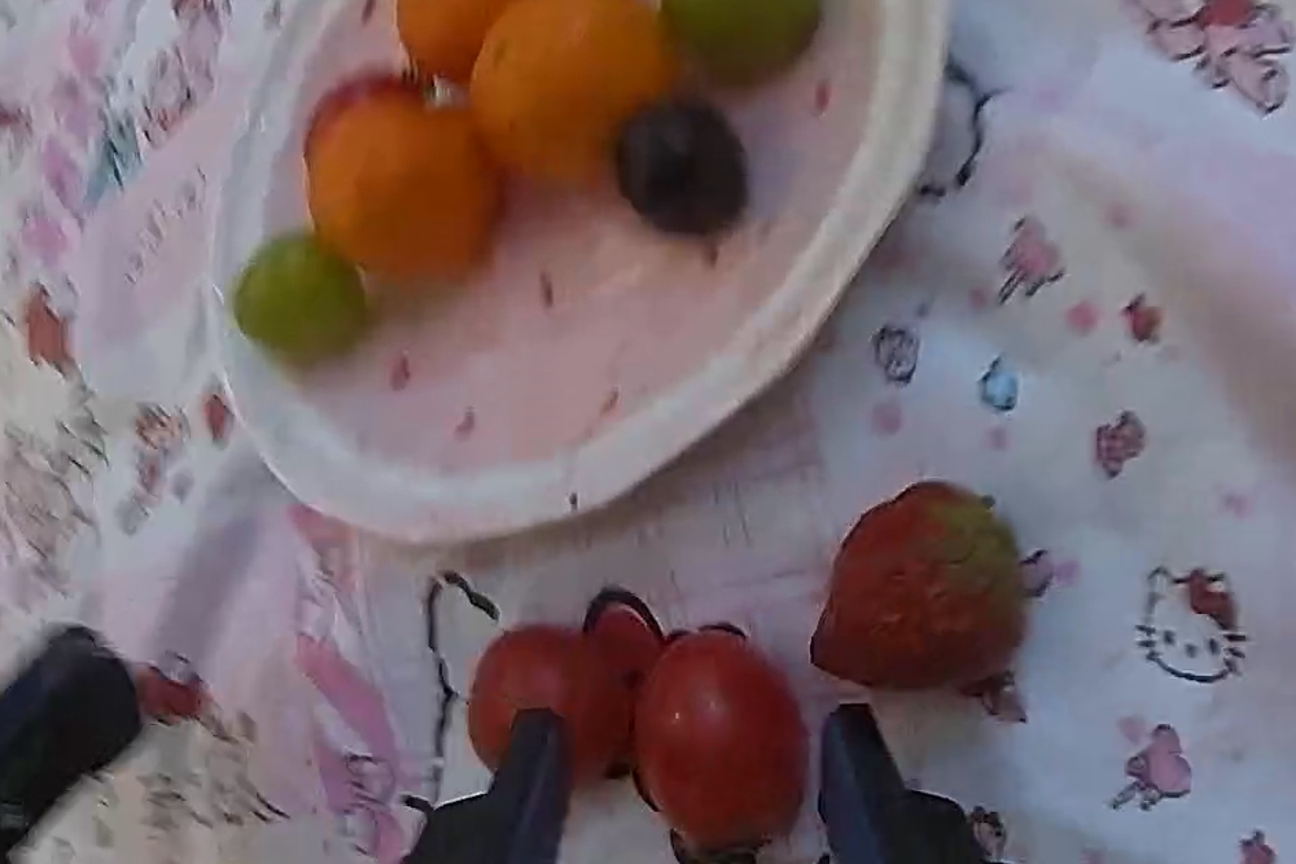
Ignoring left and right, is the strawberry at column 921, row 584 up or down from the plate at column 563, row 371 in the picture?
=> down
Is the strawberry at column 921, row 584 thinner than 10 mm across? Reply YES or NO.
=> NO.
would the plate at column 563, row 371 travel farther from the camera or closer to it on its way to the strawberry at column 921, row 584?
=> closer
